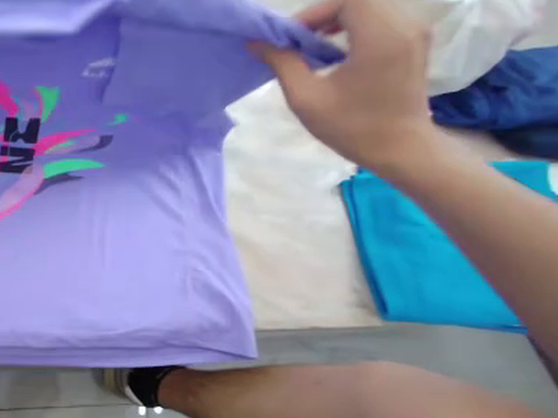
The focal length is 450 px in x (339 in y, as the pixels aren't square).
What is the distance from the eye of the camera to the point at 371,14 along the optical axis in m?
0.319

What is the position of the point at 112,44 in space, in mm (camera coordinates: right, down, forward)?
(-129, -186, 374)

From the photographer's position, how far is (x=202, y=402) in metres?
0.505

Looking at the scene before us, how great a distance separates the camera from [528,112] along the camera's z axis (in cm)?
75.4

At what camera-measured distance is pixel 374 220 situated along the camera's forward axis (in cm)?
58.9

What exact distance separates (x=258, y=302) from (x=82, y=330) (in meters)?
0.182

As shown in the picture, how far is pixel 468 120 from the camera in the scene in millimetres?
746

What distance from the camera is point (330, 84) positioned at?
0.338m

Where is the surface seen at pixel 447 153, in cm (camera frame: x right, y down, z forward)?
(8.4, -4.0, 34.0)

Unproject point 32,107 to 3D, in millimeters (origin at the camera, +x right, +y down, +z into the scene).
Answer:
(-245, -152, 440)

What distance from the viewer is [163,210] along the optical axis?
498 millimetres

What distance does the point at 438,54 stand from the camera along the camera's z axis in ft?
2.213

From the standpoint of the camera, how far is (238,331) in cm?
44.8
